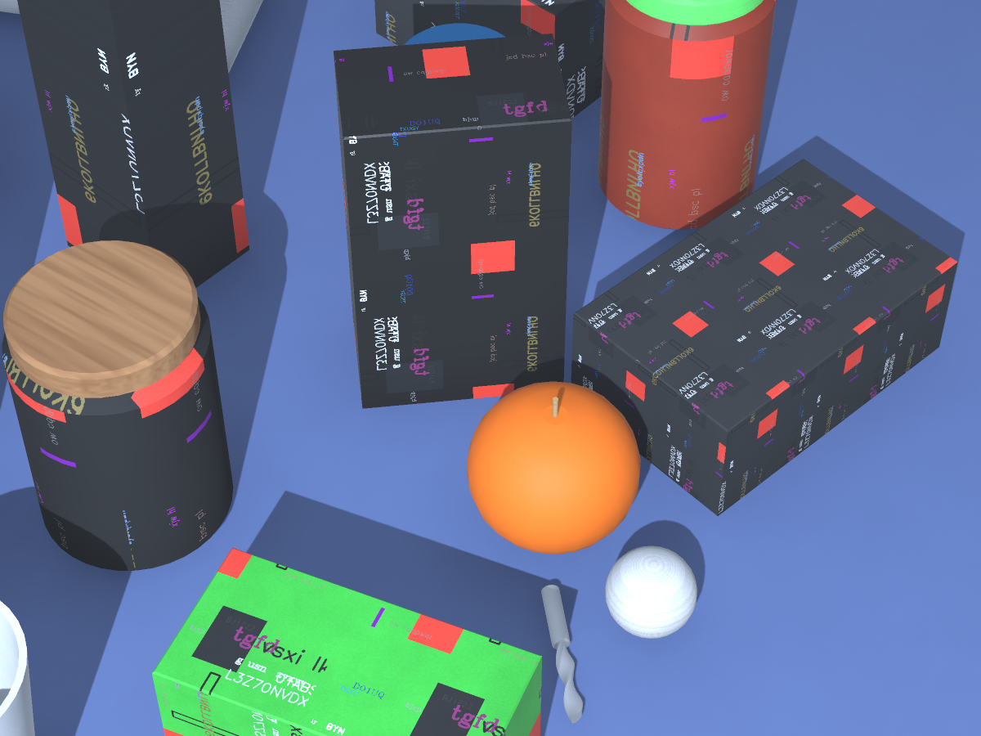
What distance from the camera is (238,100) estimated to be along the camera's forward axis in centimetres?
119.0

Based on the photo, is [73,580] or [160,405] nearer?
[160,405]

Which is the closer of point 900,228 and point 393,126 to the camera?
point 393,126

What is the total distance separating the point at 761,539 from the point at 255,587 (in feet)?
0.800

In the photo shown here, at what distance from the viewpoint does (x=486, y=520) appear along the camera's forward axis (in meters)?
0.960

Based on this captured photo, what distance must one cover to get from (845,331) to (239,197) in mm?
309

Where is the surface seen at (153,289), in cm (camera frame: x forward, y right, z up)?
(90.9, -14.1, 3.3)

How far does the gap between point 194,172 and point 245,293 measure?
0.250 ft

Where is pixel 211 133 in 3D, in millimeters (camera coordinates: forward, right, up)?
(1038, -134, 112)

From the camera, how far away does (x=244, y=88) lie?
119.7cm

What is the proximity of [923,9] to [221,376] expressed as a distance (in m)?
0.472

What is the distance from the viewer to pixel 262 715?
2.738 feet

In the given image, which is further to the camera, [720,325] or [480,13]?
[480,13]

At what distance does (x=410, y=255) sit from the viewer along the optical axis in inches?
38.00

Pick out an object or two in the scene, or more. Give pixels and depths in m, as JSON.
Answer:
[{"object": "ball", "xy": [651, 592], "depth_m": 0.920}, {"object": "box", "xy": [763, 331], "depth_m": 0.988}]

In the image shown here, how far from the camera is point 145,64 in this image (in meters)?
0.976

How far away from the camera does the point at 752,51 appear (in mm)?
1040

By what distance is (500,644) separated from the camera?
0.855 m
